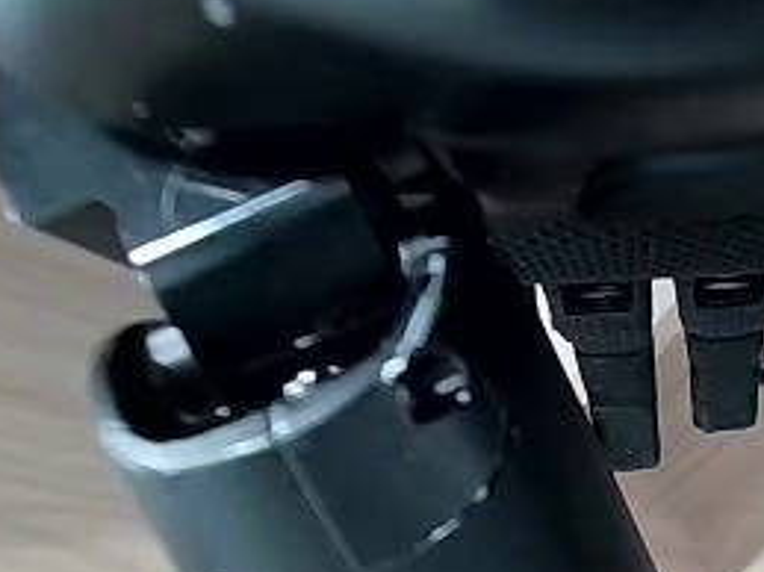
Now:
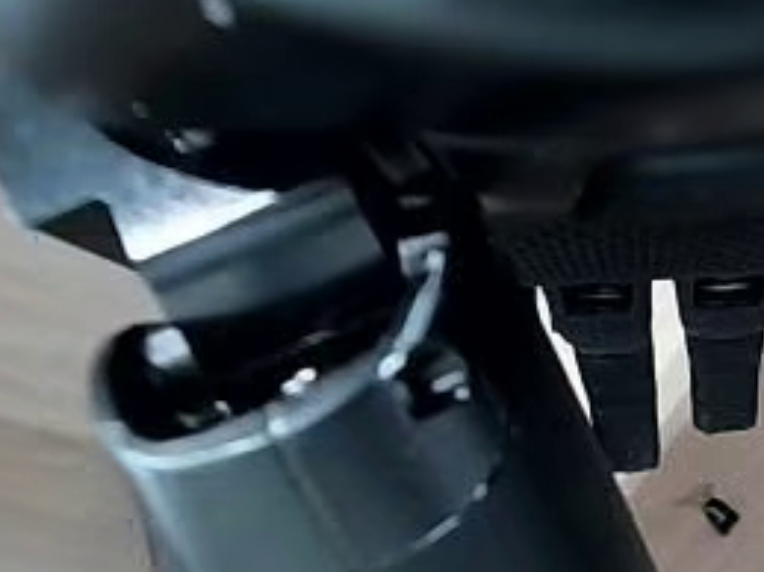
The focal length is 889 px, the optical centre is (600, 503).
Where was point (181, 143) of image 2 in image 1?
on the gripper
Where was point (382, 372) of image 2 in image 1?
on the gripper
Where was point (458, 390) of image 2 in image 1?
on the gripper
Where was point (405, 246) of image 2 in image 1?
on the gripper
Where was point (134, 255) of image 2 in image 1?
on the gripper
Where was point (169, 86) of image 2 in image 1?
on the gripper
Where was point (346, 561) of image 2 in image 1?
on the gripper
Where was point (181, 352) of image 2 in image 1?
on the gripper
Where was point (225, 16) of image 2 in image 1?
on the gripper
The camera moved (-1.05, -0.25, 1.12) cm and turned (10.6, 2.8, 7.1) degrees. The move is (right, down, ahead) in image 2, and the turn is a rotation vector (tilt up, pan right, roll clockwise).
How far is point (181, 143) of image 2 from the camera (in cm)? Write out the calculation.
In image 1: it moves with the camera, so can't triangulate
Estimated depth: about 5.6 cm
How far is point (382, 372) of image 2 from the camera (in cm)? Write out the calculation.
In image 1: it moves with the camera, so can't triangulate
Estimated depth: about 5.5 cm
